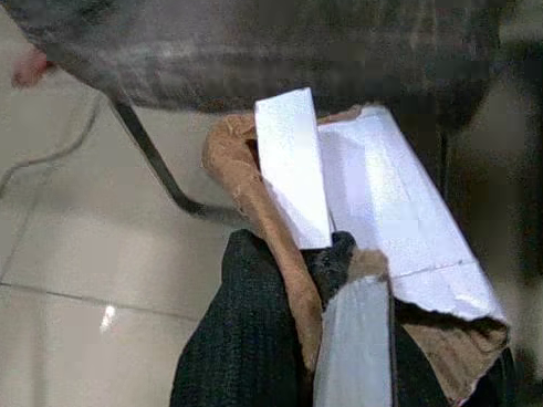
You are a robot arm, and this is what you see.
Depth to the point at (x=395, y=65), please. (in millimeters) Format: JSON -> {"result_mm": 371}
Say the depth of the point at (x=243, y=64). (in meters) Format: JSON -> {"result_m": 0.423}
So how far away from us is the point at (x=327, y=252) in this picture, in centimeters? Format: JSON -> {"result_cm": 8.7}
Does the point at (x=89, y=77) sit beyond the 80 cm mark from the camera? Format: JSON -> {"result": false}
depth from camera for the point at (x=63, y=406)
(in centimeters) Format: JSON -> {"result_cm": 78.3}
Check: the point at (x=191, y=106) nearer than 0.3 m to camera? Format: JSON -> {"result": false}
